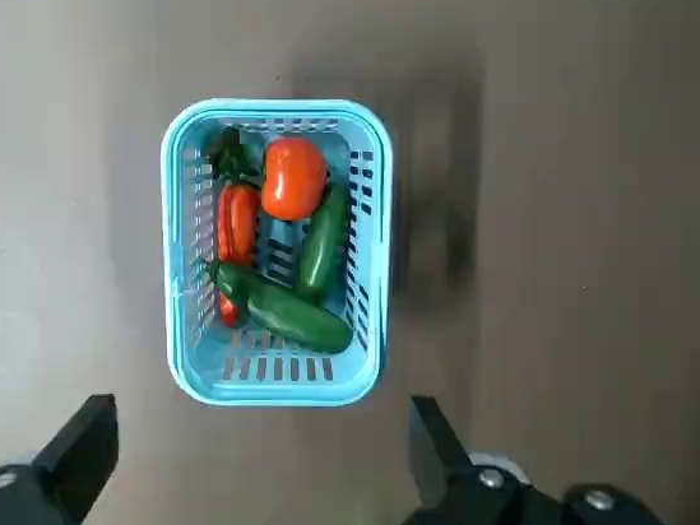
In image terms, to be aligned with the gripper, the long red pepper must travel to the right.
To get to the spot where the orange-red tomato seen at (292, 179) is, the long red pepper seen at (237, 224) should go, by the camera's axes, 60 mm to the right, 46 mm up and 41 mm back.
